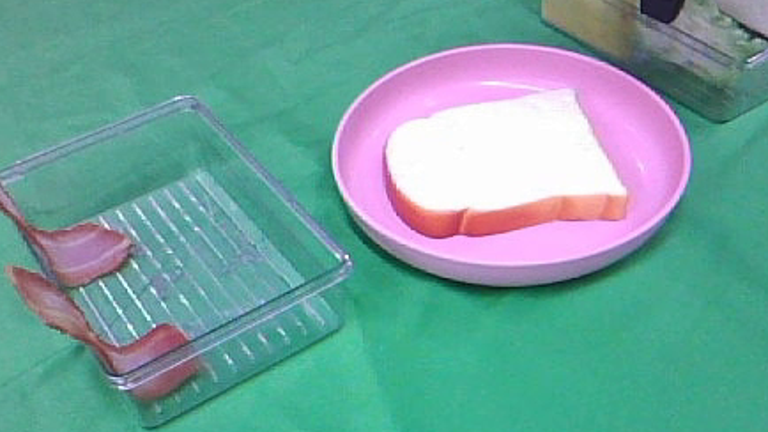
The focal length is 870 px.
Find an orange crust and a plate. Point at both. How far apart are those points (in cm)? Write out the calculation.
Orange crust: at (574, 208), depth: about 50.8 cm
Plate: at (641, 133), depth: about 54.6 cm
Offset across the image: about 7.2 cm
Depth offset = 54.6 - 50.8 = 3.8 cm
Total distance = sqrt(offset across the image^2 + depth offset^2) = sqrt(7.2^2 + 3.8^2) = 8.1 cm
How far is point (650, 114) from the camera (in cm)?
54.3
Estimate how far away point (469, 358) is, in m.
0.460
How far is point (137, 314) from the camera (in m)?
0.494
